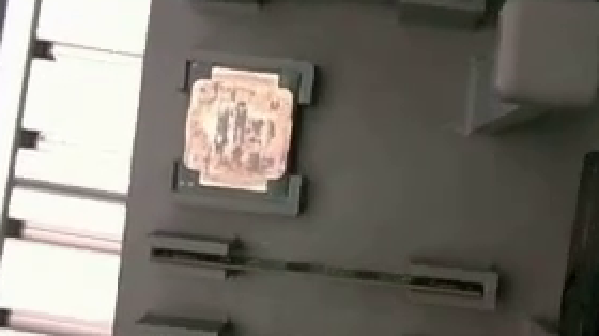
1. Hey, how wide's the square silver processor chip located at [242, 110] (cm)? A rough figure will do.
I'd estimate 4 centimetres.
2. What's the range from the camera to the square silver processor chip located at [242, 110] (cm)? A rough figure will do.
Roughly 35 centimetres from the viewpoint.
